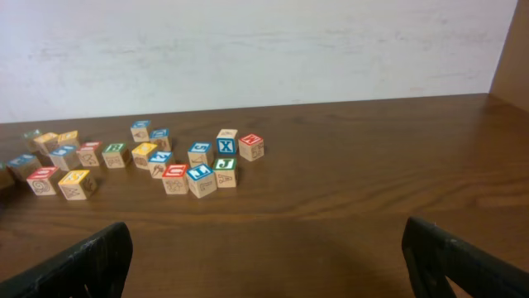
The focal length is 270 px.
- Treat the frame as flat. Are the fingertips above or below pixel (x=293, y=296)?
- above
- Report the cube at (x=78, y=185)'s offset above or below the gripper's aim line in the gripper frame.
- 12.5 cm down
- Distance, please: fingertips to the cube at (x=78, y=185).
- ~36.3 cm
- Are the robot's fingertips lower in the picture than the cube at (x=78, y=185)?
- yes
